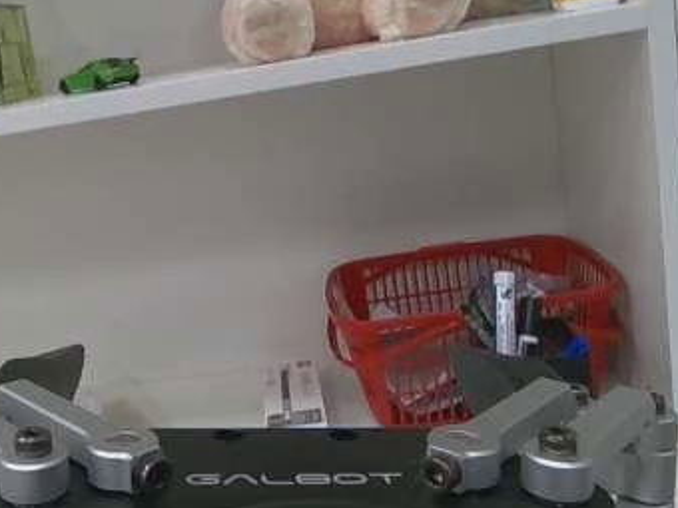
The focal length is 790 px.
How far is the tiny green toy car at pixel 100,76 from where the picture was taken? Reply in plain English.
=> Estimated at 23.6 inches.
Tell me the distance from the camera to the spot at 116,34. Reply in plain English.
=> It's roughly 30.5 inches from the lens.
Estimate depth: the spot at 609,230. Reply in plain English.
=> 28.5 inches.
